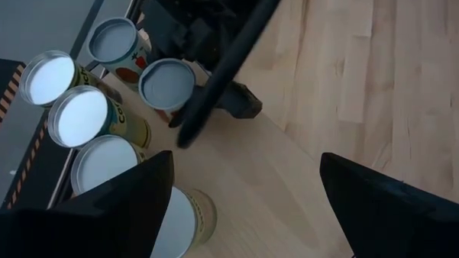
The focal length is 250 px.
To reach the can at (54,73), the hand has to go left.
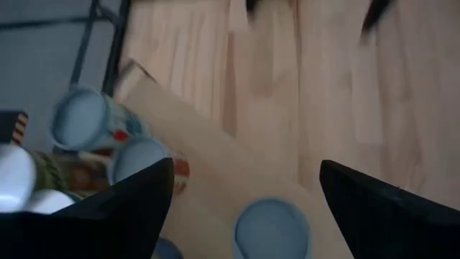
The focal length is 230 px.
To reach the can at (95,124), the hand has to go left.
